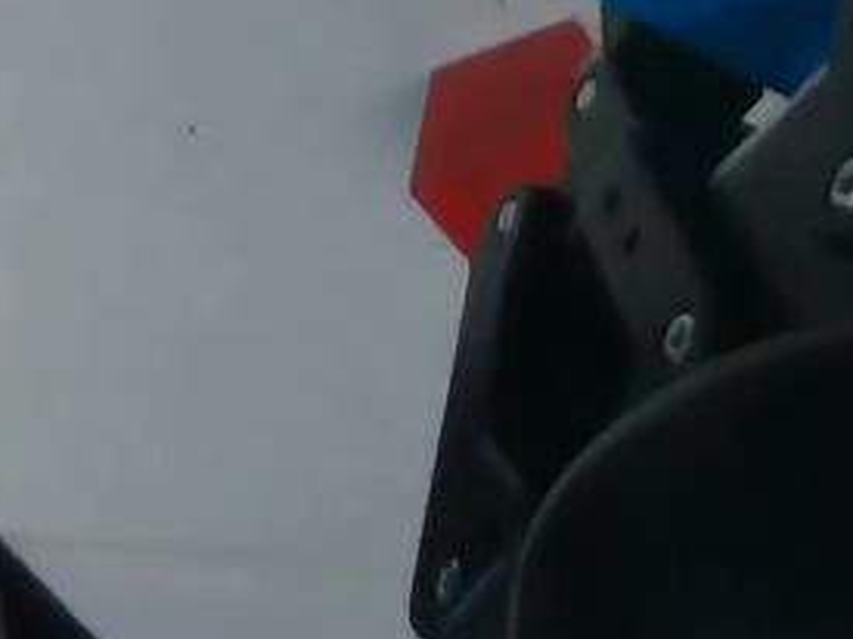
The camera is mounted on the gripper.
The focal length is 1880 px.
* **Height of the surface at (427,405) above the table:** 0 inches.
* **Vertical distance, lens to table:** 16 inches.
